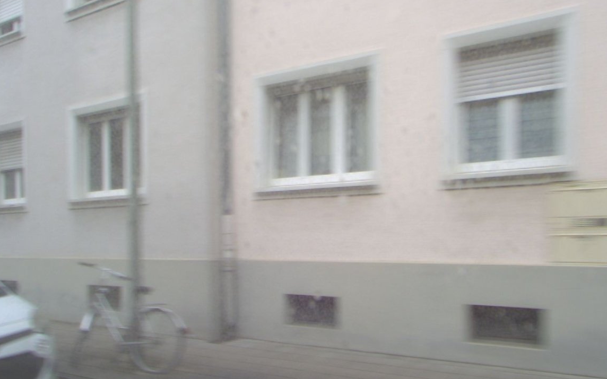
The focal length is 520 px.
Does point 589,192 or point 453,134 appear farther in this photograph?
point 453,134

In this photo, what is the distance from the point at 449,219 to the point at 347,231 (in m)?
1.30

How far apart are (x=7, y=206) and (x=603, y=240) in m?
9.81

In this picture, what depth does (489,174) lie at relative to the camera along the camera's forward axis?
19.5 ft

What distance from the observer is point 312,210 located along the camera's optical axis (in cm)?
689

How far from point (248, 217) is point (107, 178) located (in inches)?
115

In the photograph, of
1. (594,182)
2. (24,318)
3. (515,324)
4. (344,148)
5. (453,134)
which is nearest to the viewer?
(24,318)

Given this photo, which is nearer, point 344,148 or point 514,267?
point 514,267

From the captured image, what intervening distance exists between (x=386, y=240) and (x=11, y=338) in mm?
4074

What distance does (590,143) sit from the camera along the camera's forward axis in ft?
17.3

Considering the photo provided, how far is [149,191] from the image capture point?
7.96 m

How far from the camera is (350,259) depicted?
6.52 m

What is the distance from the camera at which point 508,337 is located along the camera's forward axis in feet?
18.3

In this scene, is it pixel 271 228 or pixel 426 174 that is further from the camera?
pixel 271 228

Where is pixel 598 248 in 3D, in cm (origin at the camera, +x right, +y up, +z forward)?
(291, -56, 511)

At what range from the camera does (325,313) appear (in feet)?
22.3

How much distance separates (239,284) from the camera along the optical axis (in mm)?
7323

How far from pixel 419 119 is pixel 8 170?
27.7 feet

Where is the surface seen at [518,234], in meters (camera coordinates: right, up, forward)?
(2.30, -0.46, 5.55)

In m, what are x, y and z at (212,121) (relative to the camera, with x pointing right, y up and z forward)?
(-1.28, 0.91, 7.46)

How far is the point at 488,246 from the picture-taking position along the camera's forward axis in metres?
5.69

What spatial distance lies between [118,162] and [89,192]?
714 mm

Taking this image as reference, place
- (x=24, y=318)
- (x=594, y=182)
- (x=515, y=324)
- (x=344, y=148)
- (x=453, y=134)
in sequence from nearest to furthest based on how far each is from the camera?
(x=24, y=318) → (x=594, y=182) → (x=515, y=324) → (x=453, y=134) → (x=344, y=148)
